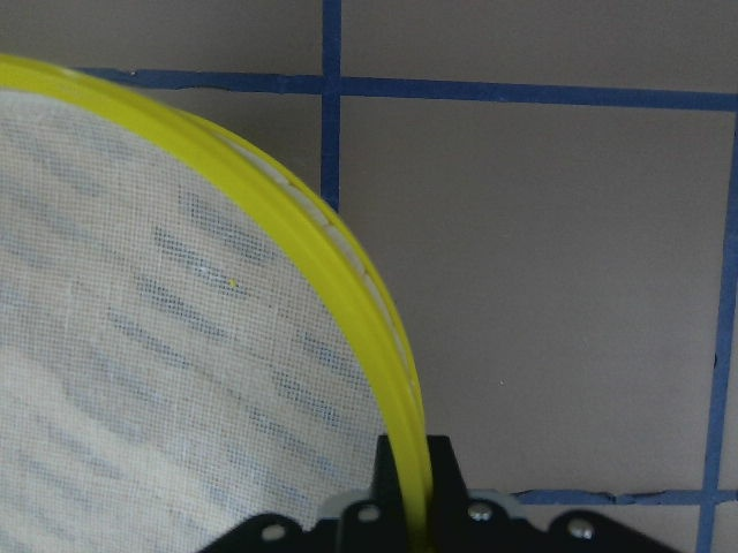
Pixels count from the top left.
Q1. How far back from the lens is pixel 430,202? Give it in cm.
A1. Pixel 430,202 sits about 30.4 cm away.

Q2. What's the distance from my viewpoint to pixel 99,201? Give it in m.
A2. Its depth is about 0.167 m.

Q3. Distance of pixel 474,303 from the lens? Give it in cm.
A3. That's 31.3 cm.

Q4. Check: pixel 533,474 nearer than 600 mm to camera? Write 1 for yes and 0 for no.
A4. 1

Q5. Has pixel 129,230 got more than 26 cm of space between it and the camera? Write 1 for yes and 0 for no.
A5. 0

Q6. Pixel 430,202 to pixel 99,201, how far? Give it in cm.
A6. That's roughly 18.2 cm.

